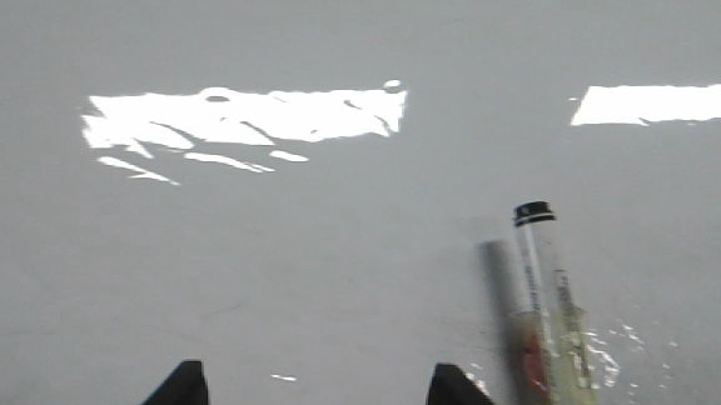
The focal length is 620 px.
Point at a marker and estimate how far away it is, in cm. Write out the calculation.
Pixel: (563, 401)
Edge pixels: (524, 350), (583, 339)
Size in the image = sqrt((583 - 524)^2 + (350 - 339)^2) = 60 px
True size ≈ 2.2 cm
Depth = focal length * true size / size in the image = 620 * 2.2 / 60 = 22.7 cm
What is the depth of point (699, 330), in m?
0.297
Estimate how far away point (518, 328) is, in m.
0.253
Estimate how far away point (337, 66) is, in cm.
25.9
